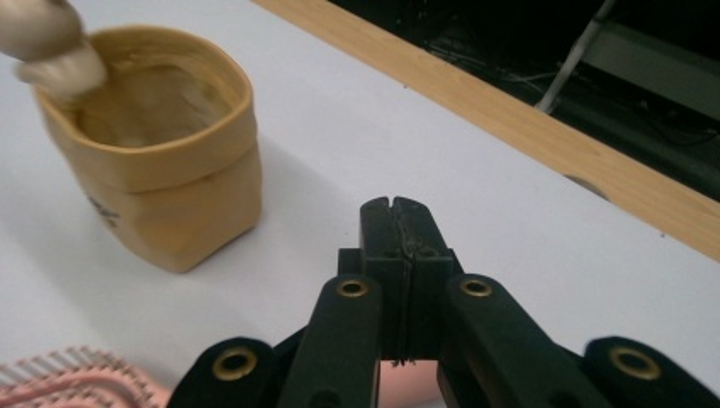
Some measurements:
For the tan sack-shaped cup, the width is seventy millimetres.
